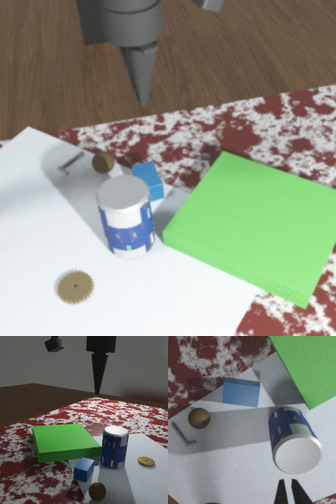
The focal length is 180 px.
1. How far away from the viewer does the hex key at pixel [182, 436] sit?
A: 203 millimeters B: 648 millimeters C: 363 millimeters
C
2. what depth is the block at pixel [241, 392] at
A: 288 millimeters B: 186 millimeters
A
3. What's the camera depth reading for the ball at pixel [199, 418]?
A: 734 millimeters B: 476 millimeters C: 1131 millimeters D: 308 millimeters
D
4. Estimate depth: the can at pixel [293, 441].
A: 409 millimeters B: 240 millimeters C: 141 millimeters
B
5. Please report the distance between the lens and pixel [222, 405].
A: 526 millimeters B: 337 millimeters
B
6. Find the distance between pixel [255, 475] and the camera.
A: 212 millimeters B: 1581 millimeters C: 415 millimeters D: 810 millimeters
C
